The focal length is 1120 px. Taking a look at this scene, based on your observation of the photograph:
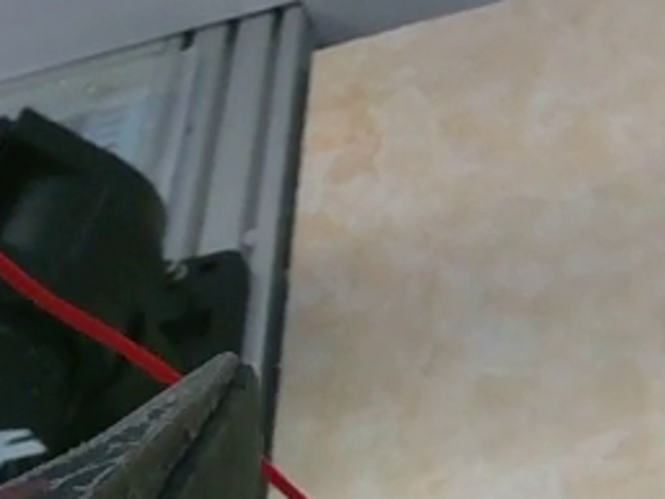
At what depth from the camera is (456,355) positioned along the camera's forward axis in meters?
0.47

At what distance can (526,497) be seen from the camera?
1.333 feet

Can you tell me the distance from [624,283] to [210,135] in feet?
0.88

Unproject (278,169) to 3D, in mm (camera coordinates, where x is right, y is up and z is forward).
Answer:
(-26, 42, 590)

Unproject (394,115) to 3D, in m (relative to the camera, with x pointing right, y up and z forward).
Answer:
(0.034, 0.071, 0.589)

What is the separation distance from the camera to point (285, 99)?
2.072ft

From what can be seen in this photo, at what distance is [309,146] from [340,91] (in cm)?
4.3

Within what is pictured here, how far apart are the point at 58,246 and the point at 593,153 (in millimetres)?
249

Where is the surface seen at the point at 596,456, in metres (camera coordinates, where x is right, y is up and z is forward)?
(0.098, -0.076, 0.406)

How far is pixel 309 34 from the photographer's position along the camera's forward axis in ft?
2.26

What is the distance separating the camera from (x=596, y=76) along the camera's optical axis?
1.806 feet

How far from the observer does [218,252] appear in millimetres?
563

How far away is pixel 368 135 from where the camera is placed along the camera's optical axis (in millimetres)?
586

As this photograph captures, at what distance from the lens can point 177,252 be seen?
22.66 inches

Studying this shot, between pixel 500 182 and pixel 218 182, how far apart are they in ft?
0.52

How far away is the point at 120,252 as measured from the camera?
16.03 inches

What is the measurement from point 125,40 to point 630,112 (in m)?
0.34
